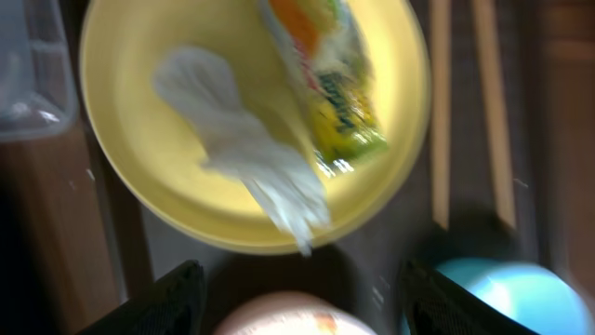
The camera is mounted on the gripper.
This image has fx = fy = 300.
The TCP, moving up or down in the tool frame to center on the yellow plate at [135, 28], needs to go 2.7 inches up.
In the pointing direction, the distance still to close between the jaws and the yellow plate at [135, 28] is 4.0 inches.
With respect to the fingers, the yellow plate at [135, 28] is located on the left.
